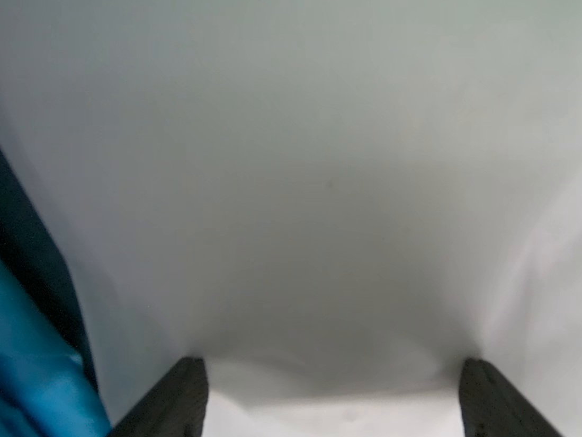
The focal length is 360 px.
**Question:** Find the depth of the spot at 24,112. (in millimeters) Answer in a sentence.
**Answer:** It's about 94 millimetres away.

**Question:** The spot at 492,318 to the spot at 143,36, how far, in millimeters? Answer in a sentence.
**Answer:** I get 118 millimetres.

**Question:** For my depth test, please say which of the spot at 65,403 and the spot at 482,383 is the farther object. Answer in a sentence.
**Answer:** The spot at 65,403 is further away.

**Question:** Which is closer: the spot at 290,433, the spot at 234,91? Answer in a sentence.
**Answer:** The spot at 234,91 is nearer.

